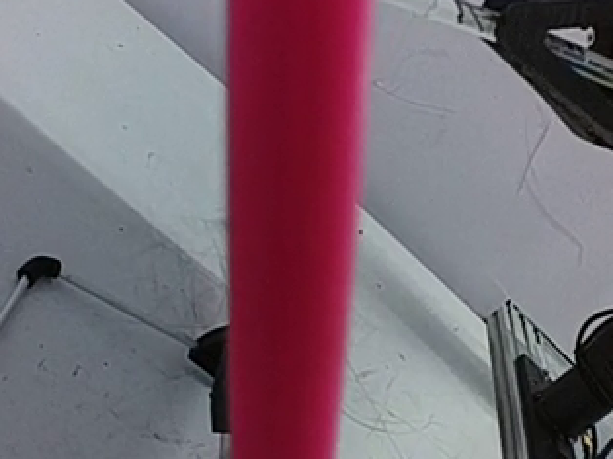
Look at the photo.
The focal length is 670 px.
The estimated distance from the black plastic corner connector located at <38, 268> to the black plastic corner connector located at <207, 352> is 10 cm.
